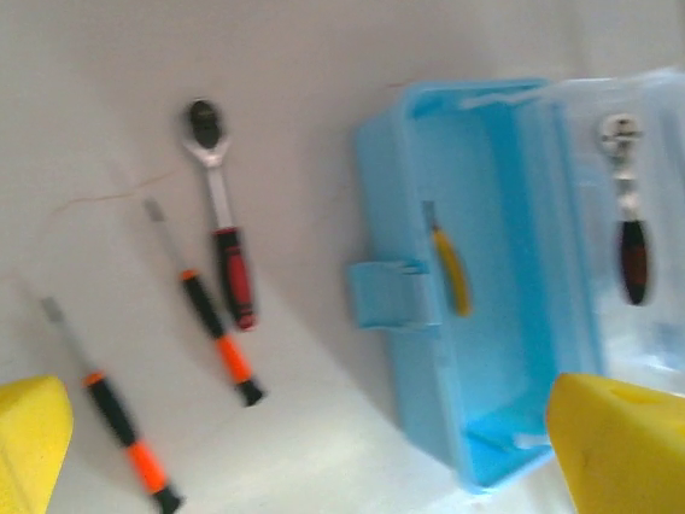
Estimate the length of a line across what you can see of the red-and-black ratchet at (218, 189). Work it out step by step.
True size ≈ 14.4 cm
Endpoints: (195, 100), (254, 323)
Size in the image = √((254 - 195)² + (323 - 100)²) = 231 px
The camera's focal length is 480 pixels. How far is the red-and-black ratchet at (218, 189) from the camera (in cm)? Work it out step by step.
Depth = focal length · true size / size in the image = 480 · 14.4 / 231 = 29.9 cm
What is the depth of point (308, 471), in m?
0.33
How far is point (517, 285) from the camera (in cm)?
41.4
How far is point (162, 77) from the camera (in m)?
0.30
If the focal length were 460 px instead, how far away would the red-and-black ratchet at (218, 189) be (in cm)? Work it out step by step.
Depth = focal length · true size / size in the image = 460 · 14.4 / 231 = 28.7 cm
